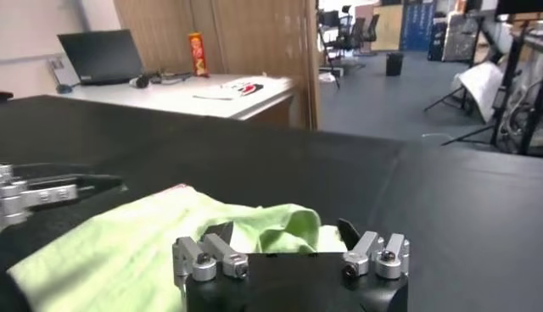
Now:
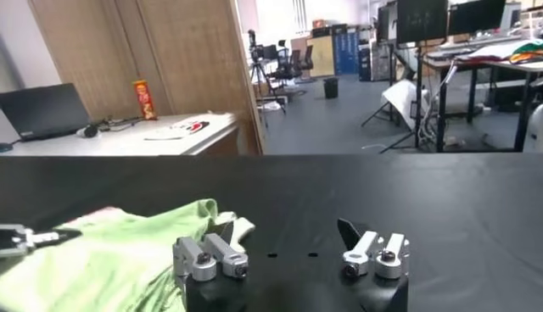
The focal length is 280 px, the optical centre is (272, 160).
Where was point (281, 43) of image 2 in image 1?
[345, 9]
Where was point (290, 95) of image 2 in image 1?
[347, 68]
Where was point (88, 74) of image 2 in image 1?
[146, 22]
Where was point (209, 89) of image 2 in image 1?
[267, 50]
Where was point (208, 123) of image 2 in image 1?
[262, 86]
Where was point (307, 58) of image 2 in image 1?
[371, 29]
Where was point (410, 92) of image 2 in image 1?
[492, 78]
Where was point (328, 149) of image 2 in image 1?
[383, 131]
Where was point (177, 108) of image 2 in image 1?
[230, 67]
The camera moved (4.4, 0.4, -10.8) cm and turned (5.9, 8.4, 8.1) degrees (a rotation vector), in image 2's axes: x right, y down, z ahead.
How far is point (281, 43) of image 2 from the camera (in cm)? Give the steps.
Match in image 1: (345, 9)
Lens distortion: small
With the camera's turn undone = (345, 9) rotated by (-5.9, -8.4, -8.1) degrees = (282, 42)
Parallax in x = 282 - 281 = 1 px, too small to triangulate
Depth by eye: about 647.3 cm
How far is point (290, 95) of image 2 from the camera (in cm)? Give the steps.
Match in image 1: (347, 68)
Lens distortion: small
With the camera's turn undone = (347, 68) rotated by (-5.9, -8.4, -8.1) degrees = (292, 95)
Parallax in x = 292 - 290 = 2 px, too small to triangulate
Depth by eye: about 576.2 cm
